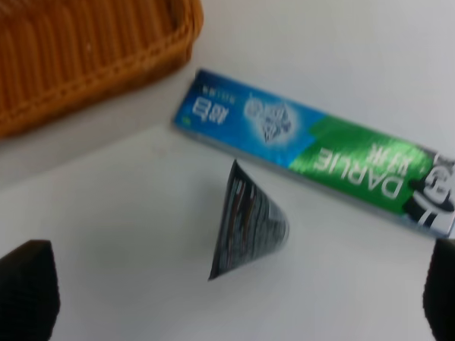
If the toothpaste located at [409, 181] were removed, would the number of items to the left of the gripper, from the camera's view, go down?
=> No
Turned upside down, would this picture show the toothpaste on the gripper's left?
=> Yes
Swinging the camera right or left would put the basket located at [75, 41] closer to the centre of view. Which is it?
=> Left
